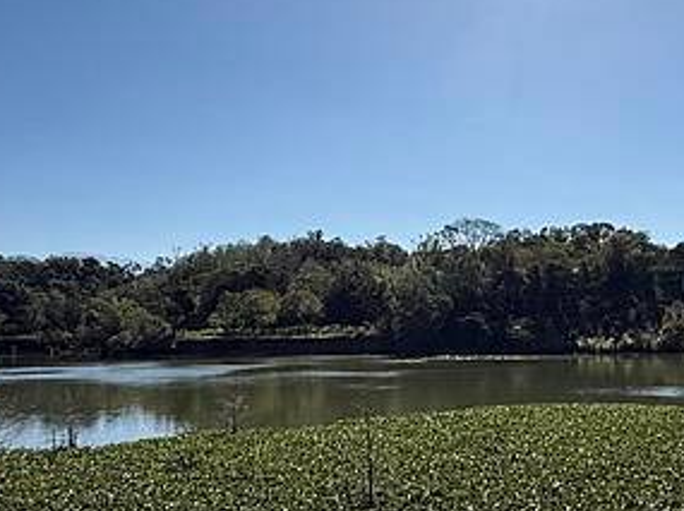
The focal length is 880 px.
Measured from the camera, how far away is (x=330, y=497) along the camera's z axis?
16.6 meters

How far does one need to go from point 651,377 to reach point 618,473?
3879 cm

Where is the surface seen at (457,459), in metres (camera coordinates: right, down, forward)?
(2.76, 4.87, 20.63)

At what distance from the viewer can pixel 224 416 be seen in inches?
1449

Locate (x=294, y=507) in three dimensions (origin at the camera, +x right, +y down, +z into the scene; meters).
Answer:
(-0.84, 4.56, 15.84)

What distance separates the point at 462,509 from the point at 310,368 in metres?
56.2

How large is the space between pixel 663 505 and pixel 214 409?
94.0ft

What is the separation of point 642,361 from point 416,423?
48.4 m

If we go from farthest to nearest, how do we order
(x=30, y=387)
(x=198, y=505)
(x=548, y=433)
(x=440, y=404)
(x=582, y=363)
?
(x=582, y=363) → (x=30, y=387) → (x=440, y=404) → (x=548, y=433) → (x=198, y=505)

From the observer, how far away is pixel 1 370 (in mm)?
75177

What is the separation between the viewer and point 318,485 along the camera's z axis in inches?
700

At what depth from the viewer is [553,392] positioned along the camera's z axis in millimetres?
45919

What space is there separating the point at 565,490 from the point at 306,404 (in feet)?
85.7

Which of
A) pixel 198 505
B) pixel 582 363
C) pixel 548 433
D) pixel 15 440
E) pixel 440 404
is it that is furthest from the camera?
pixel 582 363

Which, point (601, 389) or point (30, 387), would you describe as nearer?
point (601, 389)

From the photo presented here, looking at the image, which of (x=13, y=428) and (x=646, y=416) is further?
(x=13, y=428)

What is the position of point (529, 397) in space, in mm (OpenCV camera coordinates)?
(9402, 7133, 43265)

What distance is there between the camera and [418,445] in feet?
76.4

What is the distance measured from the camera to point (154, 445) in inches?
996

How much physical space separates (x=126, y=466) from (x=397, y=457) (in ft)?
21.5

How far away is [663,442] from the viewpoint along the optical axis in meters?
21.8

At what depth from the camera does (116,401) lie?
46.8 meters

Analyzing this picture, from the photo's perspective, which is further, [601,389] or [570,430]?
[601,389]
